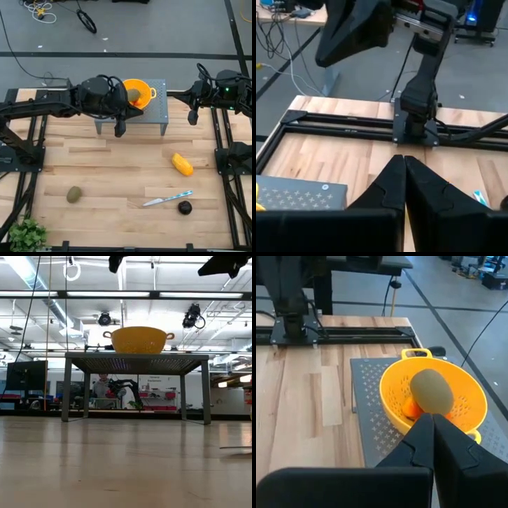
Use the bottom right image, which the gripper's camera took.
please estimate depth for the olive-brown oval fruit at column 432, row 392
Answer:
31.2 cm
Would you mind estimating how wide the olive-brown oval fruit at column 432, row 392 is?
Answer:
7.1 cm
